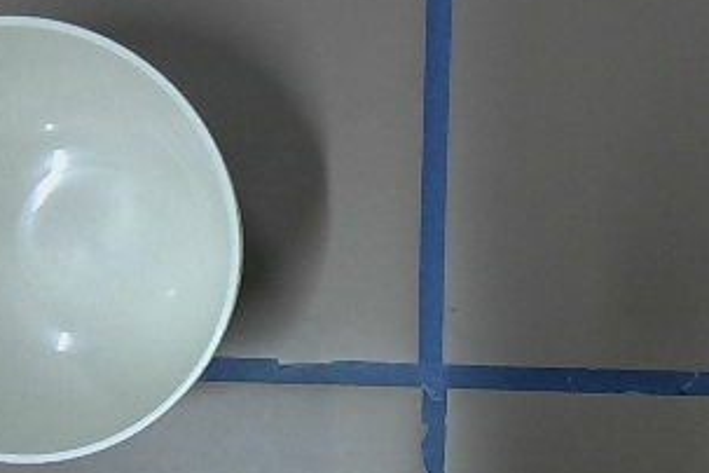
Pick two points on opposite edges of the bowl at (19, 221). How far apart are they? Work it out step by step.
Actual size ≈ 15.3 cm
Opposite edges: (19, 17), (19, 462)
Apparent size = 462 − 17 = 445 px
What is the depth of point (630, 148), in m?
0.430
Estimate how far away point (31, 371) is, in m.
0.430
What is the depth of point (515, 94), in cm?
42.9
